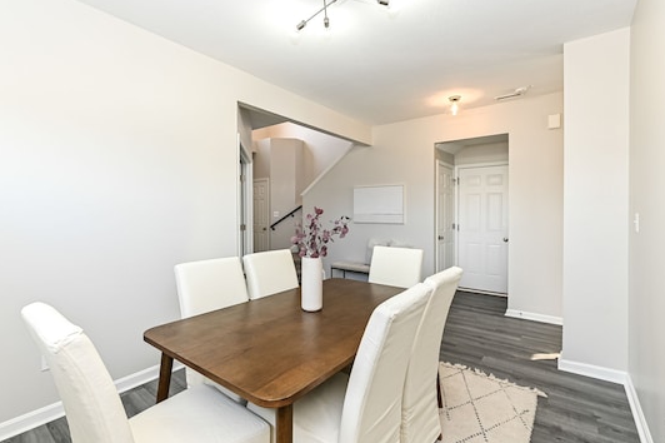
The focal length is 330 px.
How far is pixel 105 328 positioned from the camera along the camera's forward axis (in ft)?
7.08

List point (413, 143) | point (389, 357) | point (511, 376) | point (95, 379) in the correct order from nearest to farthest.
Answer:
point (95, 379)
point (389, 357)
point (511, 376)
point (413, 143)

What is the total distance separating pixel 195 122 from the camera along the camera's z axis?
8.67ft

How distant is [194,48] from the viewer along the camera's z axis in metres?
2.57

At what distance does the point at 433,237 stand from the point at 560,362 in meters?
2.22

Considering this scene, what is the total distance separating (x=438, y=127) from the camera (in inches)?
181

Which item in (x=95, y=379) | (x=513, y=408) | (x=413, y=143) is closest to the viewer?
(x=95, y=379)

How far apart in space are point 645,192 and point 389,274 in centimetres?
164

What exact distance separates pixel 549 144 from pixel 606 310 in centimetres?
210

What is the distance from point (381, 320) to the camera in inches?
42.7

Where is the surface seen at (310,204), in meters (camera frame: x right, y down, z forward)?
(-0.42, -0.32, 6.10)

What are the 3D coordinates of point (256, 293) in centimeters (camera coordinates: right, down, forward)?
(-53, 50, 228)

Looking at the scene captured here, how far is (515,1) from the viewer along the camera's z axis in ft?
6.89

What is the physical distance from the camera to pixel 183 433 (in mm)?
1170

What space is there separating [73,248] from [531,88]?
4388mm

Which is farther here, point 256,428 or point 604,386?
point 604,386

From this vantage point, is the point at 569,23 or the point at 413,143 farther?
the point at 413,143

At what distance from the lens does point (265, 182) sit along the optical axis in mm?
7307

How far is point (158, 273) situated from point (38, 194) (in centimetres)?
91

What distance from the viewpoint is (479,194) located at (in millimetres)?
5126

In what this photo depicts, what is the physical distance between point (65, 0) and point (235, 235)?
199cm

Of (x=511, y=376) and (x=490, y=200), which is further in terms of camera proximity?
(x=490, y=200)

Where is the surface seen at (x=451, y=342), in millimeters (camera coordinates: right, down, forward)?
(1128, 1145, 3270)
